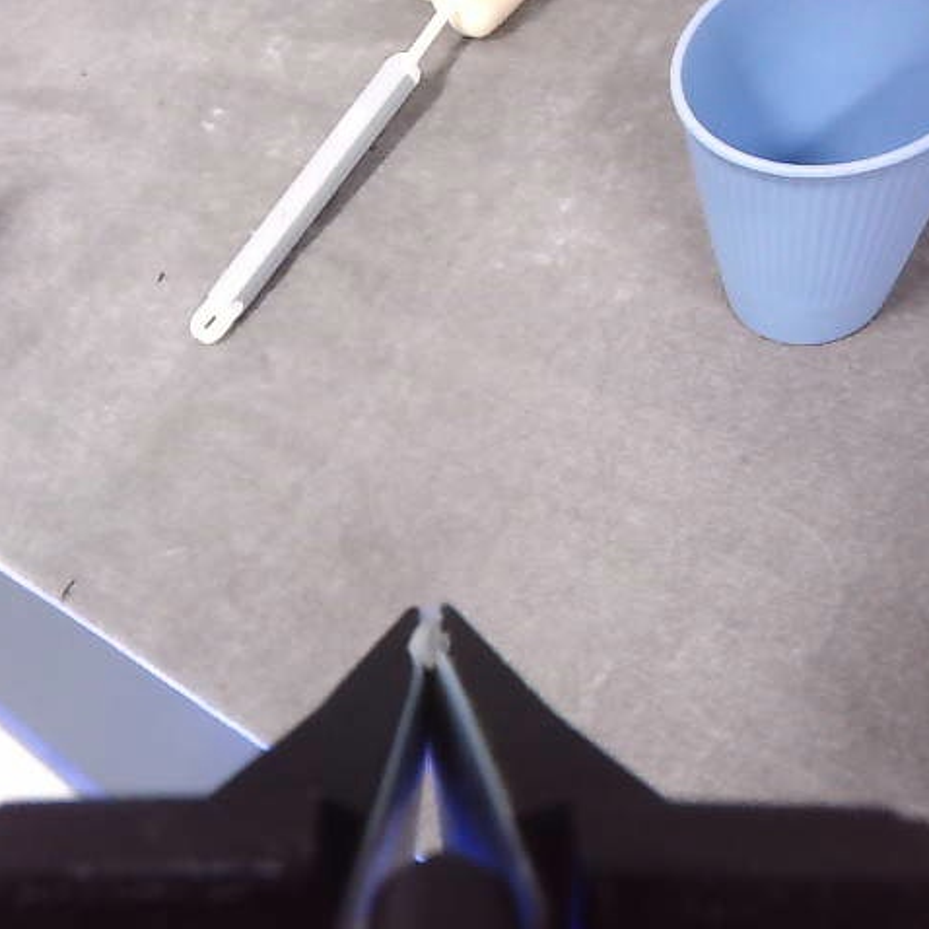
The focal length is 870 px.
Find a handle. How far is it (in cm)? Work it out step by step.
Position in the image: (391, 84)
Opposite edges: (197, 339), (413, 56)
Apparent span = sqrt((413 - 197)^2 + (339 - 56)^2) = 356 px
Physical span ≈ 16.8 cm
Distance from the camera = focal length * physical span / apparent span = 870 * 16.8 / 356 = 41.1 cm
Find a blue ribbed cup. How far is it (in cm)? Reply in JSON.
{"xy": [828, 111], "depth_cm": 29.4}
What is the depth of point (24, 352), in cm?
44.3
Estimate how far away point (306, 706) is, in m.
0.32
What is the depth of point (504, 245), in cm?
38.0
